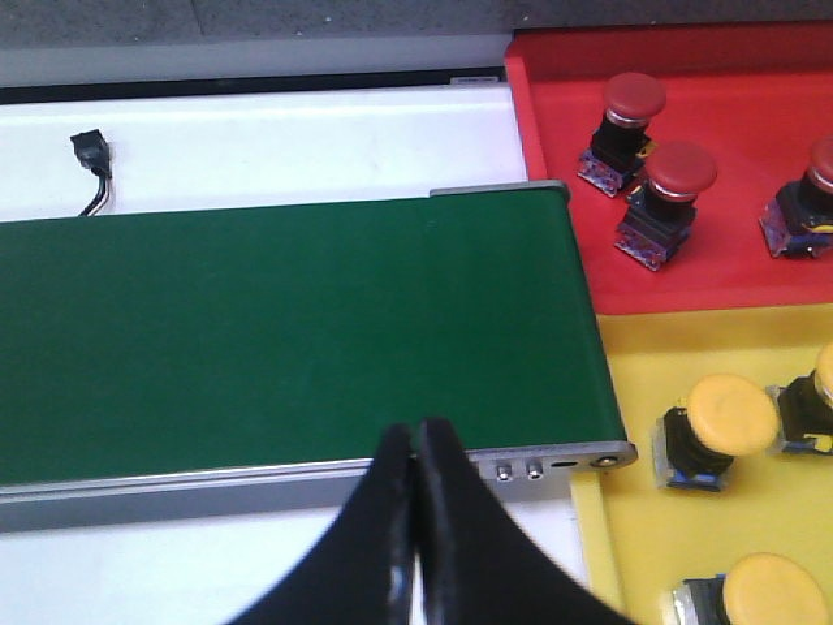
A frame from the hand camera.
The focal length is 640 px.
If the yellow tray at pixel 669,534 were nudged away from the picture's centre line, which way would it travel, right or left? right
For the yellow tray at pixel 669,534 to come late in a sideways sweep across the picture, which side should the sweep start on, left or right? left
